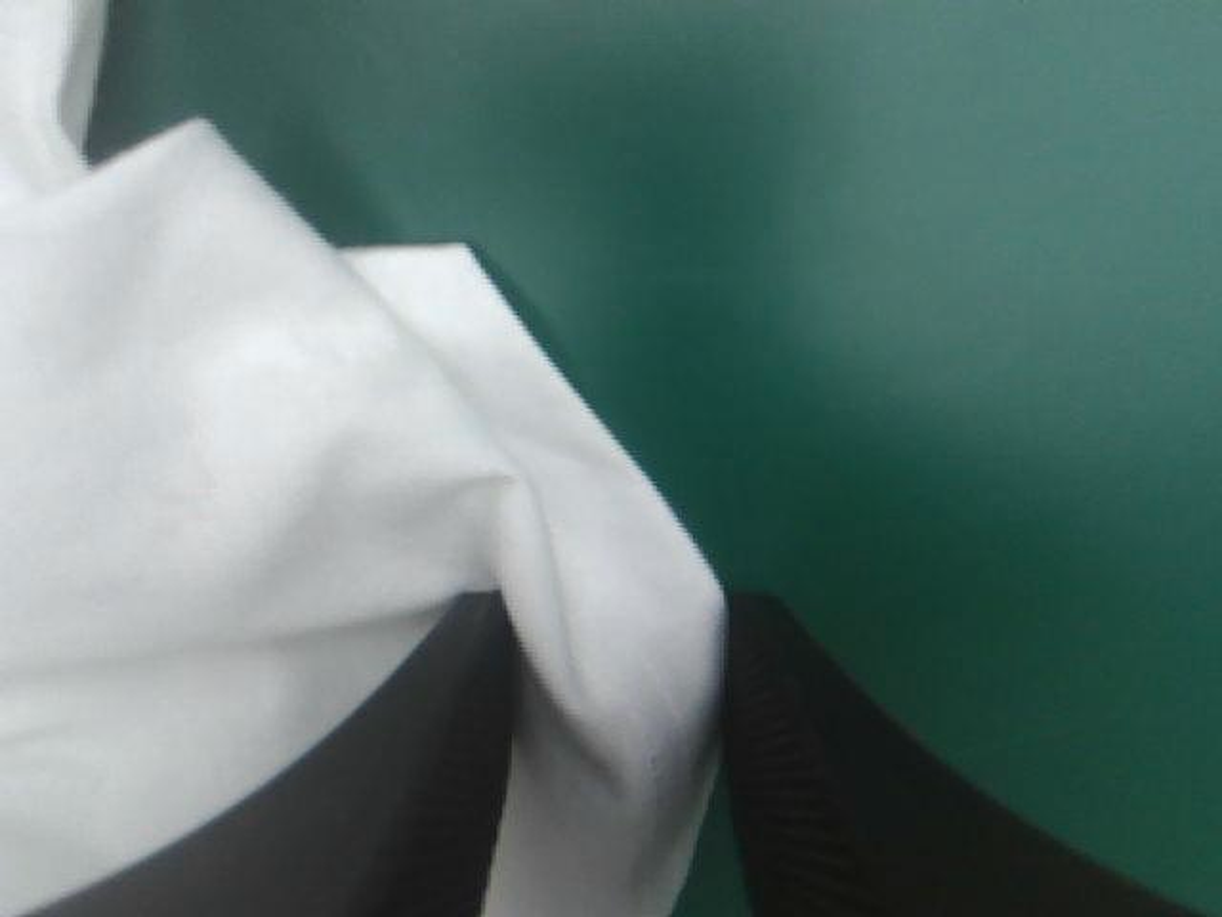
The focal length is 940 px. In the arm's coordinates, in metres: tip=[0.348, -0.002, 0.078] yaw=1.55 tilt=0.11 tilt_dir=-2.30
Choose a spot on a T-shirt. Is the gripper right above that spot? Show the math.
T-shirt: at (230, 478)
Going straight down, the gripper lands at: (619, 662)
Error right in the image ≈ -0.046 m
Error up in the image ≈ 0.026 m
Image right, in the arm's axes = (cos(yaw), sin(yaw)) = (cos(1.55), sin(1.55)) = (0.021, 1.000)
Image up, in the arm's axes = (-sin(yaw), cos(yaw)) = (-1.000, 0.021)
Move = error right × image right + error up × image up = -0.046 × (0.021, 1.000) + 0.026 × (-1.000, 0.021) = (-0.027, -0.045) m
Goal = tip + move = (0.348, -0.002) + (-0.027, -0.045) = (0.321, -0.047) m
Distance to move = √((-0.027)² + (-0.045)²) = 0.052 m
Lined up (within 0.02 m)? 0.052 ≥ 0.02, so no
